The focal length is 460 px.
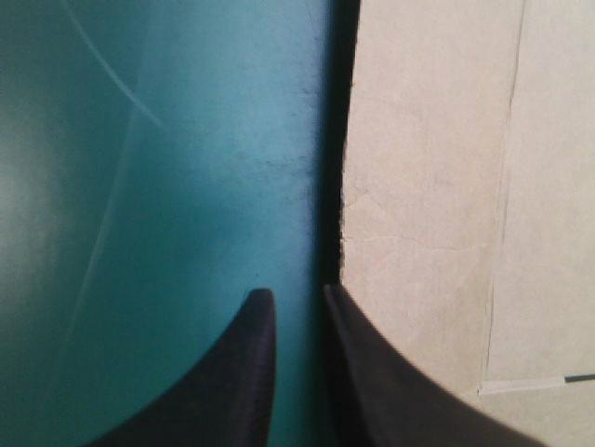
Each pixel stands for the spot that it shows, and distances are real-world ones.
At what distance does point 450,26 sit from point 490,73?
3.3 centimetres

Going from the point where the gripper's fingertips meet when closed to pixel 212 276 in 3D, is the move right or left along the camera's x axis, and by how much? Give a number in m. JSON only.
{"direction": "left", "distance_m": 0.041}

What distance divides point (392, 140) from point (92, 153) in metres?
0.144

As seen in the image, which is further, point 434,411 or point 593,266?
point 593,266

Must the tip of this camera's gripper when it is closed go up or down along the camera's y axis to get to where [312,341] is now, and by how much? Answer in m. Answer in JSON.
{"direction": "down", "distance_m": 0.041}

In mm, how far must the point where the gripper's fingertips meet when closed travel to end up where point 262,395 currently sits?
34

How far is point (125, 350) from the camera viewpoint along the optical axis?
217mm

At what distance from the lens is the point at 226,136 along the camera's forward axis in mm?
218

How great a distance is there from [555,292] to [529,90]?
0.118 metres

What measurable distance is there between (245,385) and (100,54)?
0.576ft

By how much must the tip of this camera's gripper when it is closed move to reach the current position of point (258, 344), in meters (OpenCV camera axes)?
(-0.008, -0.004, -0.032)

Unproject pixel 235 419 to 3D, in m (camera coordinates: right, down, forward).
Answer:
(-0.008, 0.030, 0.064)

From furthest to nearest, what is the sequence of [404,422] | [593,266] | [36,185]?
[593,266]
[36,185]
[404,422]

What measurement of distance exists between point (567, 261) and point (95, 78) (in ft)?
0.888

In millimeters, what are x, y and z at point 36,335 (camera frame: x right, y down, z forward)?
(-114, 60, 207)

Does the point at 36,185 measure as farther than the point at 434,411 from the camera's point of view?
Yes

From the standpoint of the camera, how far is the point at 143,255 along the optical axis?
0.214 m

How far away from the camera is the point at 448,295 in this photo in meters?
0.254

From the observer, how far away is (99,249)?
0.687 feet

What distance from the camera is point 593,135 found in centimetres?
26.7

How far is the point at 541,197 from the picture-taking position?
0.262 meters

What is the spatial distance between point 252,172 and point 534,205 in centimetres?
16.1

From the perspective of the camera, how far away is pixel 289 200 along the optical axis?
228 mm

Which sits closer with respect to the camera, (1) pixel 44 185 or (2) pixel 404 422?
(2) pixel 404 422

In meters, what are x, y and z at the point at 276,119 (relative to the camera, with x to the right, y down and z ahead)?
(-0.008, -0.039, 0.222)

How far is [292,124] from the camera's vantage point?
224 millimetres

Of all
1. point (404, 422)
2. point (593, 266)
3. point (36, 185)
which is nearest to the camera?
point (404, 422)
